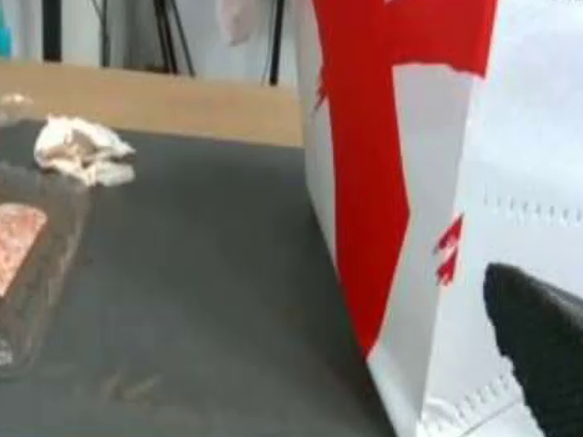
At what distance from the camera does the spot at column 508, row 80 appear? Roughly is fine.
It's 251 mm away.
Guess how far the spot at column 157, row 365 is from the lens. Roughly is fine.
Estimated at 311 mm.
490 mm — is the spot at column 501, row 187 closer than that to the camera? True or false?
true
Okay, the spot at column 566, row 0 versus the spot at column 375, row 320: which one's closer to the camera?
The spot at column 566, row 0 is nearer the lens.
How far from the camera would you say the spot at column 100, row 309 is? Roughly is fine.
Around 340 mm.
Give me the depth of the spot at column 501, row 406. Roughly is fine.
282 mm.
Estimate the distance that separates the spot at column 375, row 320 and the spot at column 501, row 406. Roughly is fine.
I'd say 60 mm.
